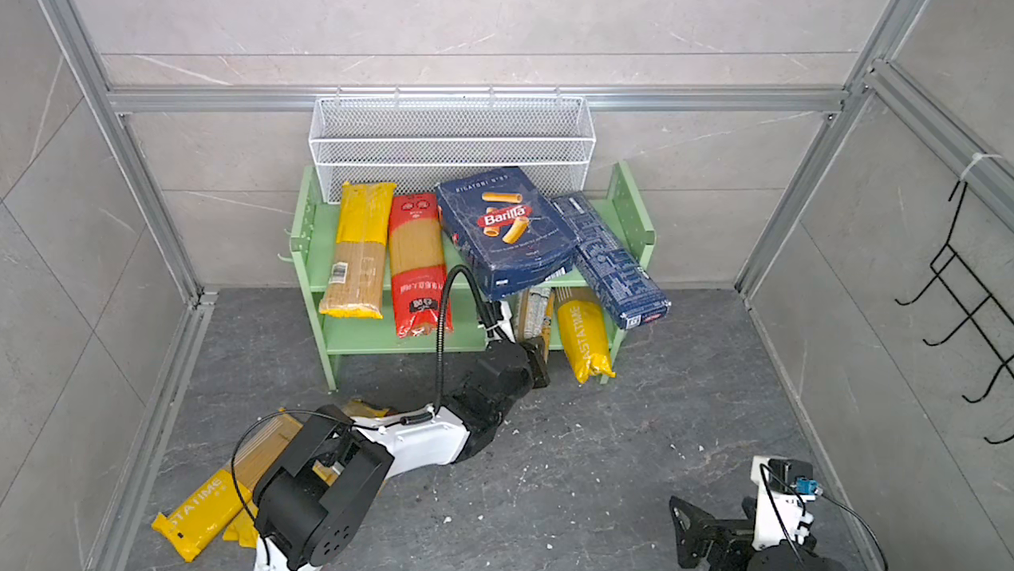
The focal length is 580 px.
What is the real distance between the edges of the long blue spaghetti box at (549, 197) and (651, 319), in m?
0.263
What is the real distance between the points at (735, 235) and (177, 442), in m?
1.131
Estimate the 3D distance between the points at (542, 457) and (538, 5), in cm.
69.7
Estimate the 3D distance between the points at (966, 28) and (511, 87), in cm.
59.9
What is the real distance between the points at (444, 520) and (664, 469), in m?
0.379
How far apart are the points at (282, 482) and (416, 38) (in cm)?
67.6
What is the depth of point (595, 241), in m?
0.854
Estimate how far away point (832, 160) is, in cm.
100.2
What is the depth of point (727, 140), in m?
1.009
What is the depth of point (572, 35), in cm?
87.1
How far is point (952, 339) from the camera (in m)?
0.778
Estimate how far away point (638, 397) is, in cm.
106.0
